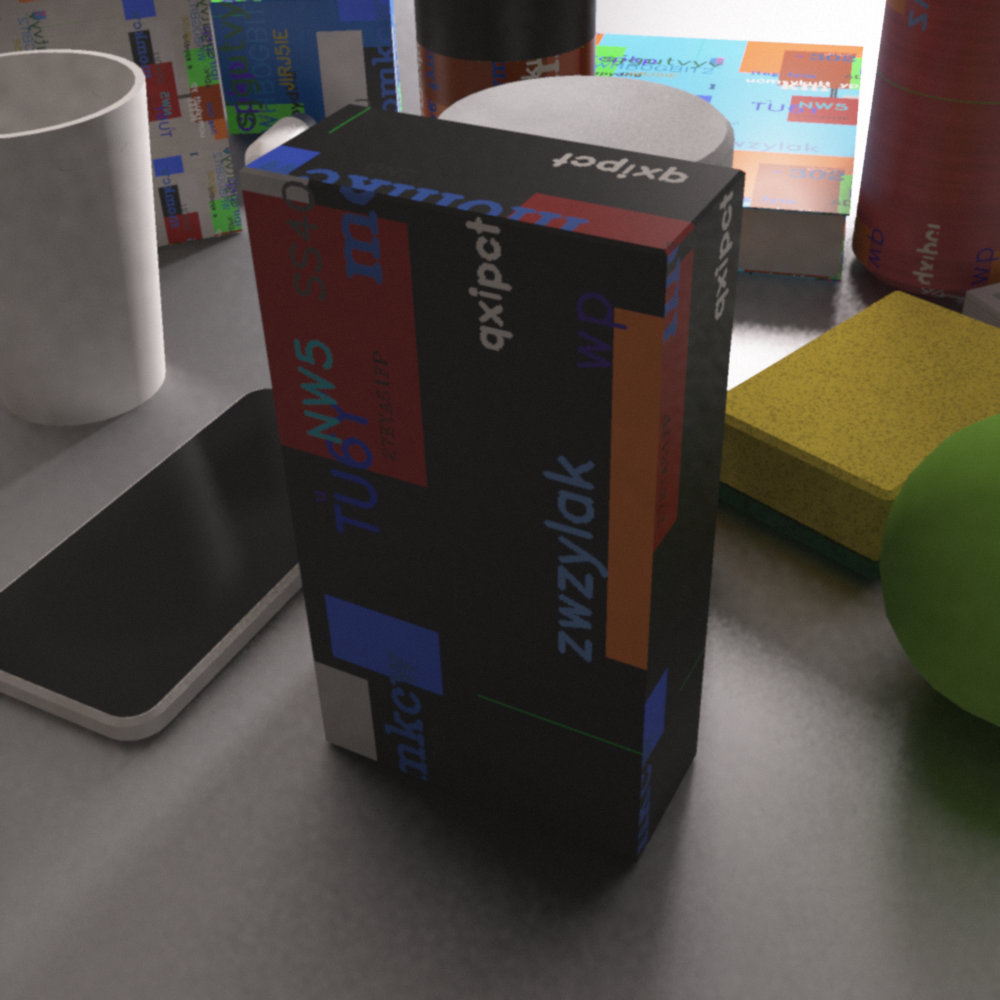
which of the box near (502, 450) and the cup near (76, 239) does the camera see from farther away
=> The farther one is the cup.
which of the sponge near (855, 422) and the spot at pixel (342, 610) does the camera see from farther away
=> The farther one is the sponge near (855, 422).
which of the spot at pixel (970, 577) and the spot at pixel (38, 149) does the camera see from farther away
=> The farther one is the spot at pixel (38, 149).
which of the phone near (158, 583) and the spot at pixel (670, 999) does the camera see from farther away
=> The farther one is the phone near (158, 583).
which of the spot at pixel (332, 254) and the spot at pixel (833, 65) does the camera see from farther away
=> The farther one is the spot at pixel (833, 65).
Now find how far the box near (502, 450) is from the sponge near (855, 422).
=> My estimate is 7.0 inches.
